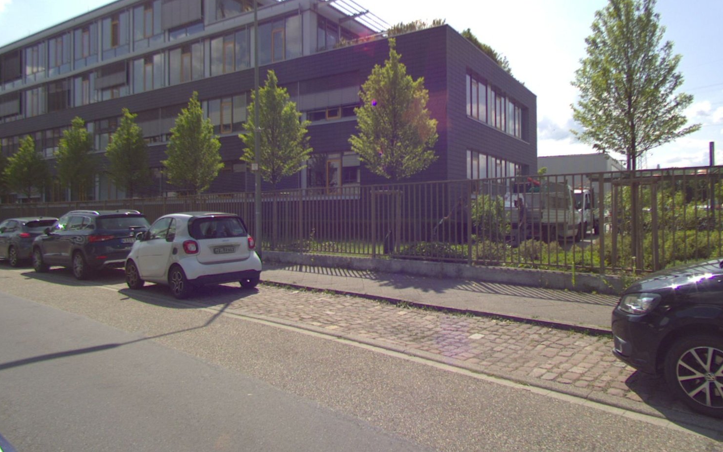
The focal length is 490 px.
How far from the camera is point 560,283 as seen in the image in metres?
8.22

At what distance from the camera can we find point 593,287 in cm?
785

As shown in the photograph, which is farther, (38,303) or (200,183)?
(200,183)

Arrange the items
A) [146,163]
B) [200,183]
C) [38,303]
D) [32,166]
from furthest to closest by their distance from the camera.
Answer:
[32,166], [146,163], [200,183], [38,303]

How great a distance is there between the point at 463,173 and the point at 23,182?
2369 cm

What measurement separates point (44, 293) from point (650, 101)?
39.2ft

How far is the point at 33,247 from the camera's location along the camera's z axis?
13541 mm

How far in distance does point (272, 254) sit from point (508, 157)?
19599mm

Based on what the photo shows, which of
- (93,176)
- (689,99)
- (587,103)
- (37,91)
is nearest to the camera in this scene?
(689,99)

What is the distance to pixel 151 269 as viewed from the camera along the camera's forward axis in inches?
379

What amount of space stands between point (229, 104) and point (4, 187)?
14.9 metres

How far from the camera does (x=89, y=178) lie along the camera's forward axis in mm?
25594

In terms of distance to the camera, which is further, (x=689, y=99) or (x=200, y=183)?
(x=200, y=183)

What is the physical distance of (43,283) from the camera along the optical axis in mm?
11670

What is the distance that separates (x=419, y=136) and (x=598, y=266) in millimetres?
6043

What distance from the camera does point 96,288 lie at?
35.4ft

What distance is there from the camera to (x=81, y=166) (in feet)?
83.5

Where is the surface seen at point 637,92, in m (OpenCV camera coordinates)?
(4.82, -2.25, 8.25)

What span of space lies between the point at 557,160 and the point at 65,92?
206 feet

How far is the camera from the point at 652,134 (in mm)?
9005

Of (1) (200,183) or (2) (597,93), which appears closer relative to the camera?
(2) (597,93)

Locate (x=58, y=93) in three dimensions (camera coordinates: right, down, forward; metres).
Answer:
(-24.82, -10.56, 40.89)

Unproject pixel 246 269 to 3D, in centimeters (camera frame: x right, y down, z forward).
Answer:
(-222, 82, 963)
